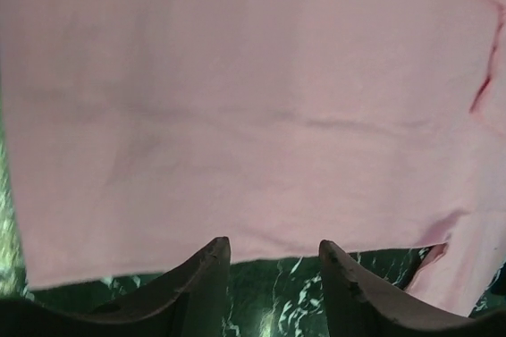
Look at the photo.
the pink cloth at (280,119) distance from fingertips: 14.7 cm
